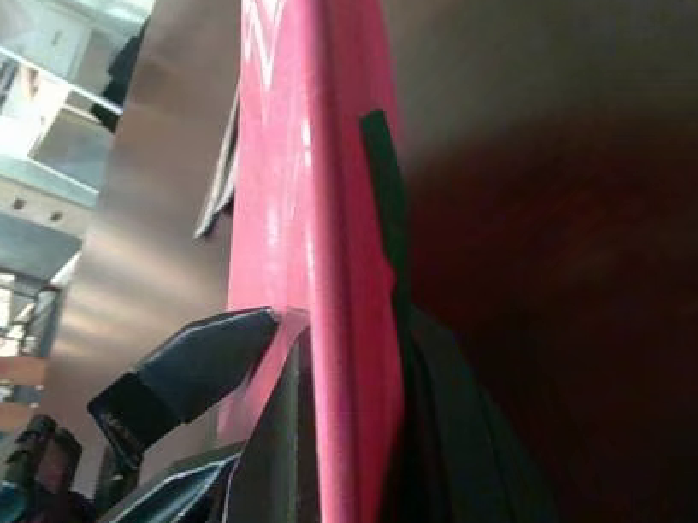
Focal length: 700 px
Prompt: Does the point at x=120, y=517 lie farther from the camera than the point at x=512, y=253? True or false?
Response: false

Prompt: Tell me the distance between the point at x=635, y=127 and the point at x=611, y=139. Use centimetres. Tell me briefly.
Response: Straight line: 0.6 cm.

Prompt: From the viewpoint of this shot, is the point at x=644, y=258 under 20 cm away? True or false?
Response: true

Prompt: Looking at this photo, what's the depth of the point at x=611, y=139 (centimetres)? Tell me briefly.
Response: I'd estimate 16.5 cm.

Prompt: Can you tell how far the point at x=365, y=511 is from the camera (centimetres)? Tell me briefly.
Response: Estimated at 6.4 cm.

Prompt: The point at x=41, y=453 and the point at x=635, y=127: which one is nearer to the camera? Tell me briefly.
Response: The point at x=635, y=127 is nearer the lens.

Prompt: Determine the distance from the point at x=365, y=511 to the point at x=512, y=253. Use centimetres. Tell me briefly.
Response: 12.4 cm or so.

